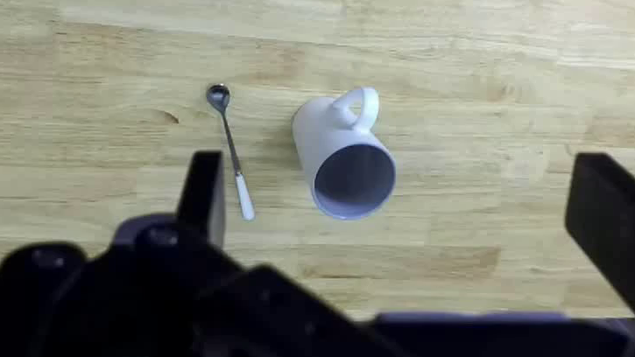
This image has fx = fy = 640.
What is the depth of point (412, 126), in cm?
74.1
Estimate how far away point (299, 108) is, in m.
0.705
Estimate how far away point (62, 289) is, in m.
0.100
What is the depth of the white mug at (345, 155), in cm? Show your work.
Physical span ≈ 12.8 cm
Edge pixels: (331, 98), (361, 217)
Span in the image = √((361 - 331)² + (217 - 98)²) = 123 px
Depth = focal length · physical span / span in the image = 640 · 12.8 / 123 = 66.6 cm
